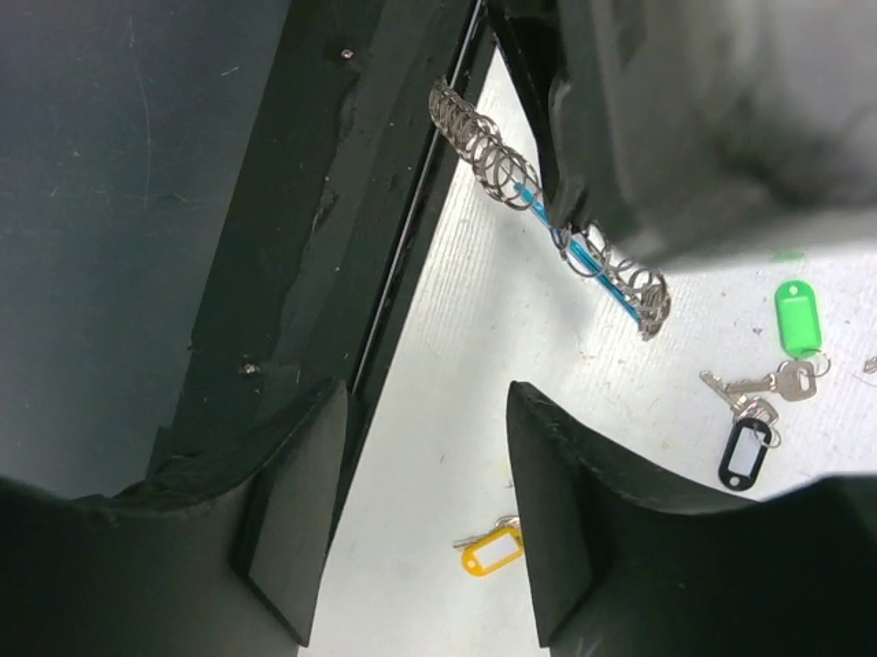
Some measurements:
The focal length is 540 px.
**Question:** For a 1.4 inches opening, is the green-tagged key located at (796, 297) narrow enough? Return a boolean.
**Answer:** True

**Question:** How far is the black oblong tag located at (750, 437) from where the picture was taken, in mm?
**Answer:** 340 millimeters.

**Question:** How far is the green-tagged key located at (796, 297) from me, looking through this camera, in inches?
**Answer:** 13.2 inches.

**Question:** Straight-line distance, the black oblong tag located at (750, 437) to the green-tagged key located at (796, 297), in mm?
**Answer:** 93 millimeters.

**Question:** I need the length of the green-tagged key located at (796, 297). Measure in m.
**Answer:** 0.049 meters.

